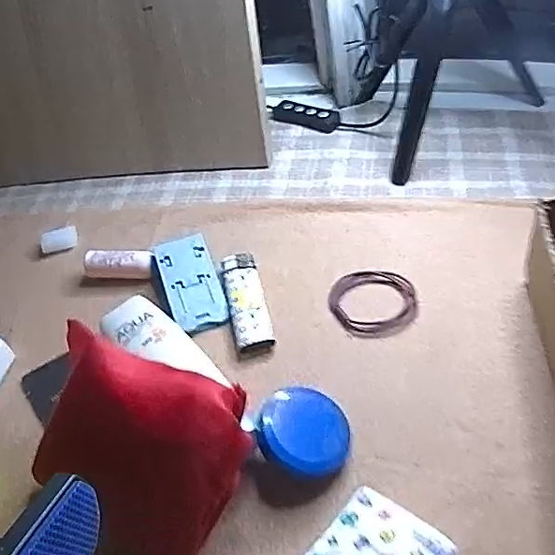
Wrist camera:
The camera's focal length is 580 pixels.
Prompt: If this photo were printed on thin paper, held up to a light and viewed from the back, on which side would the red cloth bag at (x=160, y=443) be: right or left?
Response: right

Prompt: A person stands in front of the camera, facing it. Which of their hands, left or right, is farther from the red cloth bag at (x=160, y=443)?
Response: left

